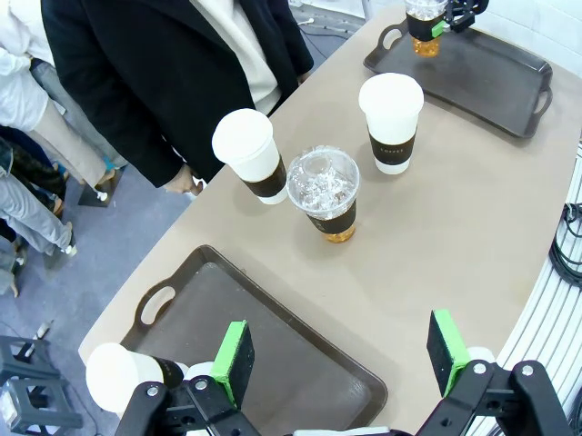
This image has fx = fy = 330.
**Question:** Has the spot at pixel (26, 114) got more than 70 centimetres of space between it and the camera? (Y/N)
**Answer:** Y.

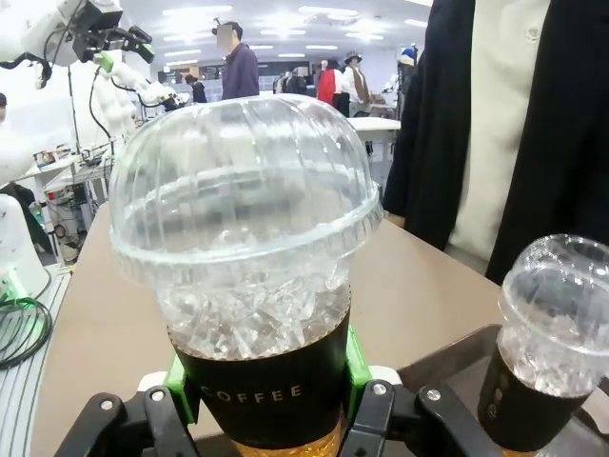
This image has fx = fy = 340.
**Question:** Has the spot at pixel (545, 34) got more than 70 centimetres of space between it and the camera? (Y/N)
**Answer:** N.

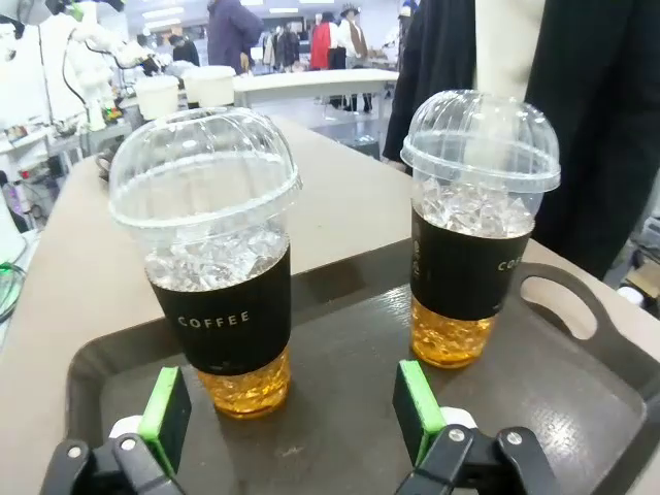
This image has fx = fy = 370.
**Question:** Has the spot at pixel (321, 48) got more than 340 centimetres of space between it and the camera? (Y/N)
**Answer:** Y.

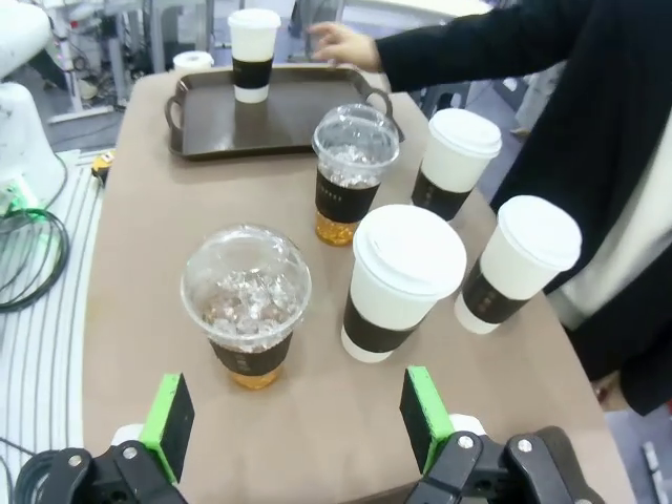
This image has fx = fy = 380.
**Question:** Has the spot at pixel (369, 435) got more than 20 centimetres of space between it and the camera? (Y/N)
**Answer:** Y.

